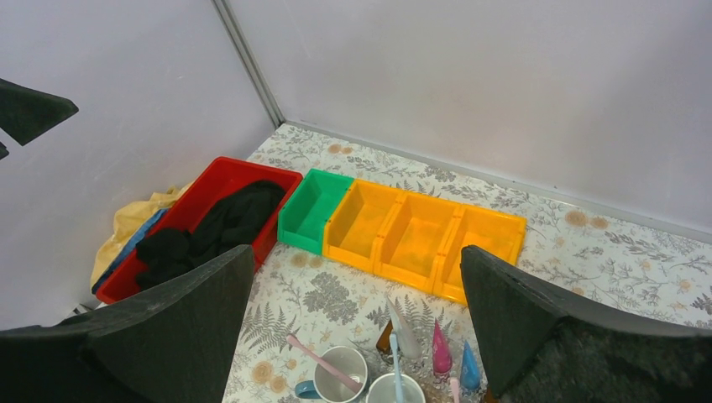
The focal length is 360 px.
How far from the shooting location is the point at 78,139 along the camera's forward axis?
75.4 cm

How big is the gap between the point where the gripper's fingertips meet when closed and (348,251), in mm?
592

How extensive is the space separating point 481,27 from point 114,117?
0.780 m

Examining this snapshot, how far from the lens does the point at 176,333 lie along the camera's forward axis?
8.6cm

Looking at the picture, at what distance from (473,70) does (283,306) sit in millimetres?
594

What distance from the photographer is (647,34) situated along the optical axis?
494 mm

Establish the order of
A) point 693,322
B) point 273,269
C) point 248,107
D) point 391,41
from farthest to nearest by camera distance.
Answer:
point 248,107 > point 273,269 > point 391,41 > point 693,322

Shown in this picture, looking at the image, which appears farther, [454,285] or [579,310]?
[454,285]

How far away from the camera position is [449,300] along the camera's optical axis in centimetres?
65.1

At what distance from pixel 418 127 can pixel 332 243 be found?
346 millimetres

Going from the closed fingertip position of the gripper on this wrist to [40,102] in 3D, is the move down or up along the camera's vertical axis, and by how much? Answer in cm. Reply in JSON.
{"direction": "up", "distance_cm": 11.4}

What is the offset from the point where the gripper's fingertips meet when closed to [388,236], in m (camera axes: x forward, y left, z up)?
(0.567, -0.057, -0.042)

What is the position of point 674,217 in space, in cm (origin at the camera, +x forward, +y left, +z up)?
(67.2, -59.0, -2.1)

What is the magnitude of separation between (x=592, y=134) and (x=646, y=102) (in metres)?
0.098

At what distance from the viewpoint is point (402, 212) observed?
0.755 meters

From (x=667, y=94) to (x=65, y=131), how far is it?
3.533 feet

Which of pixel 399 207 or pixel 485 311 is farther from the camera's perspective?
pixel 399 207

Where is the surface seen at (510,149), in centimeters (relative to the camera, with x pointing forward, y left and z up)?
(76.5, -32.0, 12.0)

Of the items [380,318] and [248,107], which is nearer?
[380,318]

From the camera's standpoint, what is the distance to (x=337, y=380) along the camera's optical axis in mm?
577

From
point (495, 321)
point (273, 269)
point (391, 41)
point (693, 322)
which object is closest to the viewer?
point (495, 321)

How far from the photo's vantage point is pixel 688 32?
47.1 cm

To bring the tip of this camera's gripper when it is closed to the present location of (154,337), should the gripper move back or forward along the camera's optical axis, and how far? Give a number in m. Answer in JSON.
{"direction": "back", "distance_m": 0.072}

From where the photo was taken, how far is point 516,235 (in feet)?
2.127

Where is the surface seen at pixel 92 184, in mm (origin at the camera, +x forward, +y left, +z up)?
(802, 595, 48)

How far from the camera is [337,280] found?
29.79 inches

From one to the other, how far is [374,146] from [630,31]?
0.602 m
